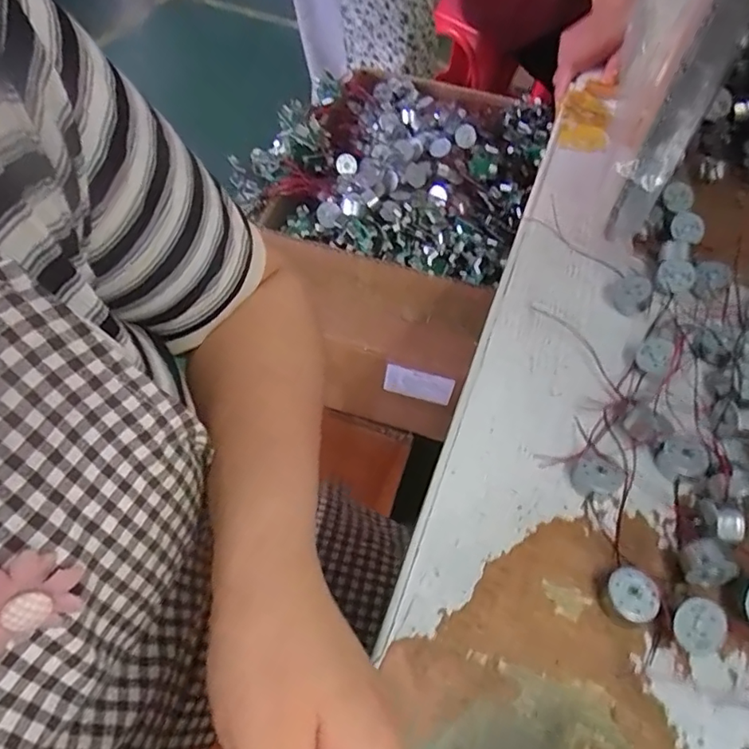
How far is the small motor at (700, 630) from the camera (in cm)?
25.1
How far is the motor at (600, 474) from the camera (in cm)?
29.6
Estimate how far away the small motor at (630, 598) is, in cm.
26.2
